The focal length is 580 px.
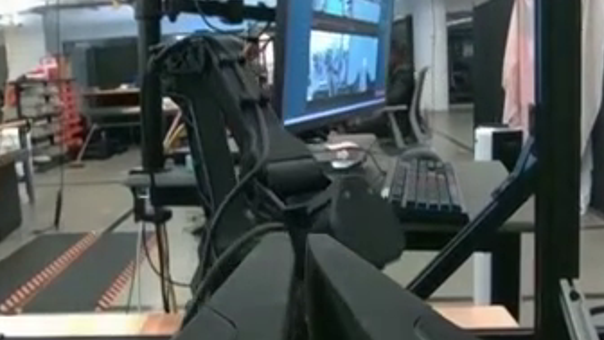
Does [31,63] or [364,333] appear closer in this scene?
[364,333]

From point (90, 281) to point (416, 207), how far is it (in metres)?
2.679

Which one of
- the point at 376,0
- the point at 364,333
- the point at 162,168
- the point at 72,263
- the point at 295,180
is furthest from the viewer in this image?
the point at 72,263

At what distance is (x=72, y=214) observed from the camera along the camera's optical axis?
453.6cm

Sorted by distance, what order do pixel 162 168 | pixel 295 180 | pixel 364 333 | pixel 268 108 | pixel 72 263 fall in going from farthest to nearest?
pixel 72 263, pixel 162 168, pixel 268 108, pixel 295 180, pixel 364 333

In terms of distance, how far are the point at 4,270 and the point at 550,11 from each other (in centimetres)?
367.2

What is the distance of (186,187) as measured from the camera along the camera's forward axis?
3.696ft

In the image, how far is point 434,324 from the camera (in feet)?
0.237

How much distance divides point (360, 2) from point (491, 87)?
145.27 inches

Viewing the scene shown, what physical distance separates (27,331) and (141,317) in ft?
0.513

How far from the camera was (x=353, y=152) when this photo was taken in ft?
4.327

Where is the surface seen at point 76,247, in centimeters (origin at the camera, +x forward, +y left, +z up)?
(385.8, 154.4, -52.9)

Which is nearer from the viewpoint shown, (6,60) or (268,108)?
(268,108)

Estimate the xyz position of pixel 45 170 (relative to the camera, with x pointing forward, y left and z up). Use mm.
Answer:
(5474, 2507, -1)

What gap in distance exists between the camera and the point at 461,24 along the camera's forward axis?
5.255 metres

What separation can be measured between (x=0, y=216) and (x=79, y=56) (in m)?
1.788

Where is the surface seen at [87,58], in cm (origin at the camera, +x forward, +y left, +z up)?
(526.4, 201.7, 104.5)

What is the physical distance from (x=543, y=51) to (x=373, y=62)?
815 millimetres

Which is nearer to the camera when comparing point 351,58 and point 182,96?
point 182,96

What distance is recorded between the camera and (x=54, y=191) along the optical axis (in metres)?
5.215

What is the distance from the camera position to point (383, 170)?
139.7 cm

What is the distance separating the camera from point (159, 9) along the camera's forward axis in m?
1.162

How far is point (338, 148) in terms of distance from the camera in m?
1.368
